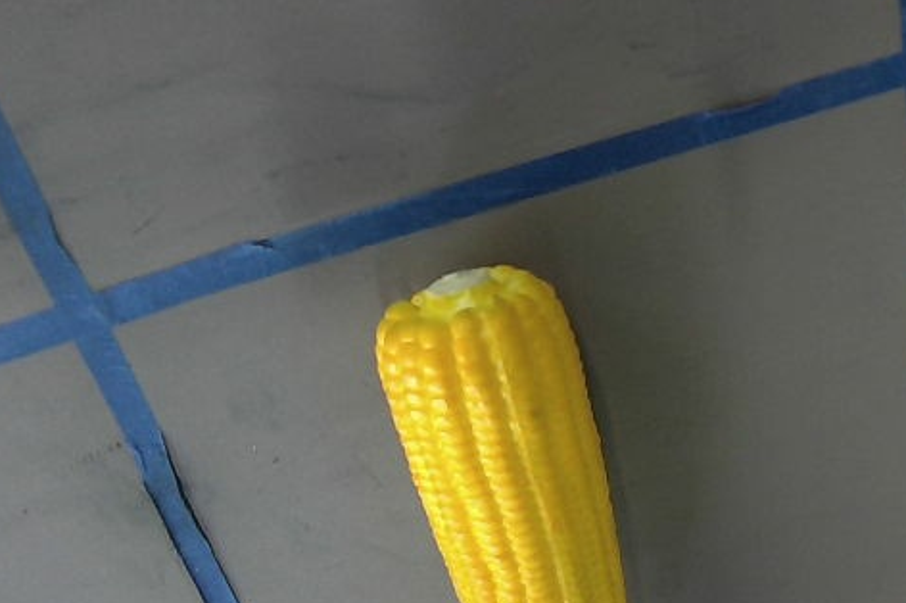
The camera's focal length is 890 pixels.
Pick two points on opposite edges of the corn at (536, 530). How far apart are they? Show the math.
Real span ≈ 4.7 cm
Opposite edges: (444, 560), (609, 508)
Apparent span = √((609 − 444)² + (560 − 508)²) = 173 px
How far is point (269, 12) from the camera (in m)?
0.22
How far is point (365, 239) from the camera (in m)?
0.24
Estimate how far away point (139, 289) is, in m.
0.23
